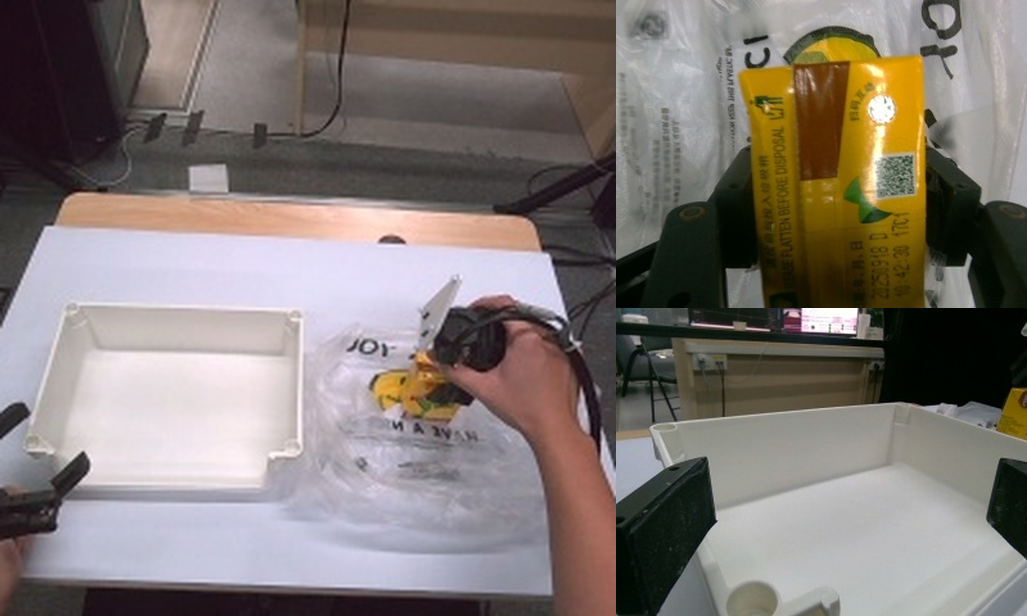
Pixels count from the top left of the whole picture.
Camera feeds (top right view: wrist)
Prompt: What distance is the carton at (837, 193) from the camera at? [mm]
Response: 69 millimeters

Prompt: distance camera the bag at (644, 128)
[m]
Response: 0.152 meters

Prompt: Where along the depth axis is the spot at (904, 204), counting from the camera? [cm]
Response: 7.0 centimeters

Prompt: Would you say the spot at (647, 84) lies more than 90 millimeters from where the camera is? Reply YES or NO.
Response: YES

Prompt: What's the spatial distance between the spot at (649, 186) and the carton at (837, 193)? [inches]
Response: 5.1 inches

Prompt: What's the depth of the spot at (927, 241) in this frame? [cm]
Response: 8.2 centimeters

